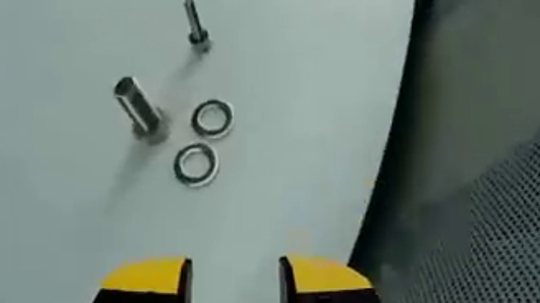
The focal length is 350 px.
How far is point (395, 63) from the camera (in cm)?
29.5
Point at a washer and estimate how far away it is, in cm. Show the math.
Pixel: (198, 150)
Opposite edges: (179, 181), (211, 150)
Size in pixels = sqrt((211 - 179)^2 + (181 - 150)^2) = 45 px
Actual size: about 3.5 cm
Distance = focal length * actual size / size in pixels = 350 * 3.5 / 45 = 27.2 cm
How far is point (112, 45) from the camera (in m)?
0.347
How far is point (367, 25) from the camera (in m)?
0.321
